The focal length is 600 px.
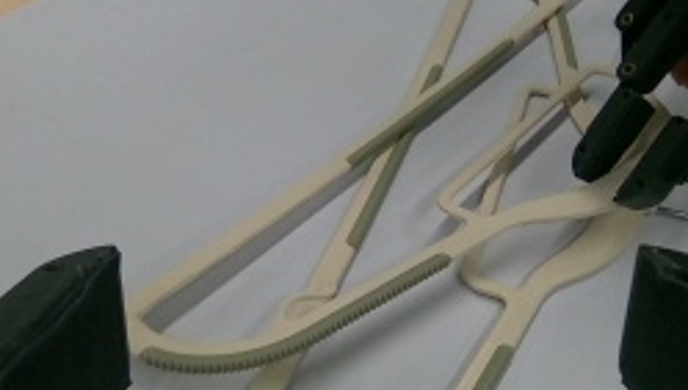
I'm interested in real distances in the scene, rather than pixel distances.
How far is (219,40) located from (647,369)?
0.349 meters

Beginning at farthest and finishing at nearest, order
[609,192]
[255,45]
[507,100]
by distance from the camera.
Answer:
[255,45] → [507,100] → [609,192]

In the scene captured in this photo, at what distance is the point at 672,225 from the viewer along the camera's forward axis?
0.921ft

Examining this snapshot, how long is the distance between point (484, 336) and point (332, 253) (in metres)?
0.073

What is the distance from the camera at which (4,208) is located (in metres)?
0.281

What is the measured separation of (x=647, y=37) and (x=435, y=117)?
0.110 meters

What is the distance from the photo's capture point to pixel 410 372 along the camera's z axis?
22.5 cm

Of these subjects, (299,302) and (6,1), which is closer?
(299,302)

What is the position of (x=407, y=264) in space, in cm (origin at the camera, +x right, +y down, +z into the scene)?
(2.7, 3.0, 25.5)

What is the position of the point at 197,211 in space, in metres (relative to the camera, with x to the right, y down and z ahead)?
(-0.070, 0.008, 0.282)

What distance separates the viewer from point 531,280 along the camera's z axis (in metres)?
0.255

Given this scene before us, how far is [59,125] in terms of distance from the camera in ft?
1.068

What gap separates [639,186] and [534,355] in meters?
0.079

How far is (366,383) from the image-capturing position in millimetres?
222

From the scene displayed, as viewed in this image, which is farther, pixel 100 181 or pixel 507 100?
pixel 507 100

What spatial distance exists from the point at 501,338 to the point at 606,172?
0.092 metres

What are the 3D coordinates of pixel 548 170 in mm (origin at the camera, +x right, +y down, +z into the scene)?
(102, -12, 308)

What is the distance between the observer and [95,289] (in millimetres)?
82

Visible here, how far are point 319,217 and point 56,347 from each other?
0.212 metres

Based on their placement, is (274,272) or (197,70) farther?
(197,70)

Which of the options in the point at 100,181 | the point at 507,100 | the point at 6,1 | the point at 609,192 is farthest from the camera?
the point at 6,1

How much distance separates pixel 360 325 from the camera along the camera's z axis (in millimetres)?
240

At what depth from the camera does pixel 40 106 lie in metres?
0.338
